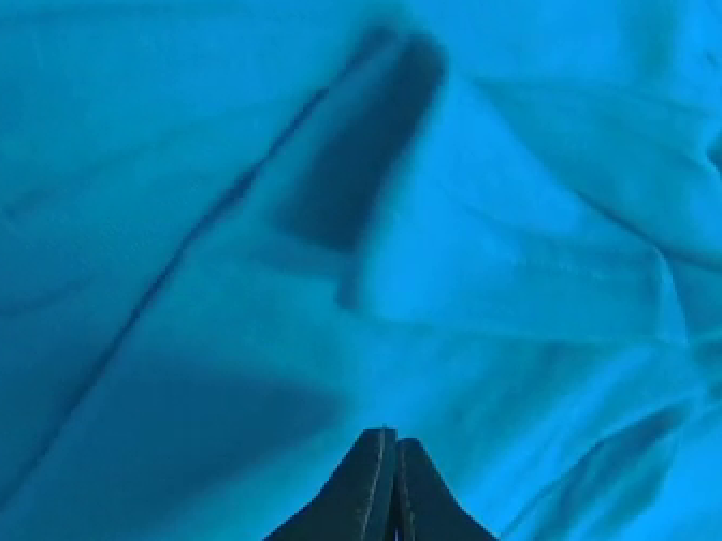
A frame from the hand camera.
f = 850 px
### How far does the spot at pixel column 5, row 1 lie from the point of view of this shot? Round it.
I'd estimate 9 cm.

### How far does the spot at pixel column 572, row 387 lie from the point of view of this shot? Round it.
I'd estimate 18 cm.

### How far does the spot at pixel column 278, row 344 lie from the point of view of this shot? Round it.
I'd estimate 14 cm.

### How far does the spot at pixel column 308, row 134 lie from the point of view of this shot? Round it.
I'd estimate 12 cm.

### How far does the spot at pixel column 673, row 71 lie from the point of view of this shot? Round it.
I'd estimate 15 cm.

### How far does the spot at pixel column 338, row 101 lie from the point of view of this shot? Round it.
I'd estimate 12 cm.

